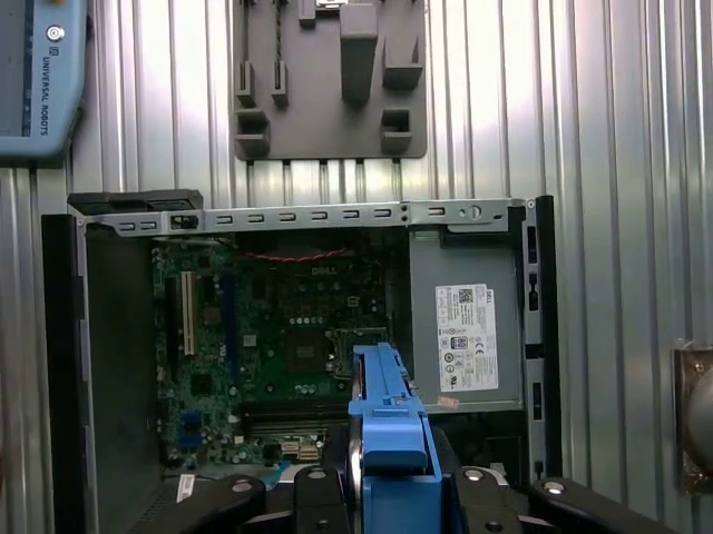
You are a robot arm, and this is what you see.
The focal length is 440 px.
### How far into the scene is the motherboard at (290, 333), counting from the camera (meters)? Number only.
0.460

### What's the straight distance from the blue rail at (390, 417) over to the teach pendant at (40, 79) (meters)? Number only.
0.511

### Estimate, in the real 3D scene, the distance from the spot at pixel (436, 265) to the motherboard at (290, 333). Report lengths in meters. Number only.
0.200

### how far away is the spot at pixel (436, 265) from the camera in this shot
Report lengths in meters. Number only.
0.322

### Can you tell how far the teach pendant at (40, 79) is from the camera (meters)? Number only.
0.442

### delta depth the spot at pixel (260, 219) vs the blue rail at (390, 417) (meters)? Number only.
0.170

### Where along the depth axis is the spot at pixel (162, 104), counting from the camera (meters)? Number only.
0.479

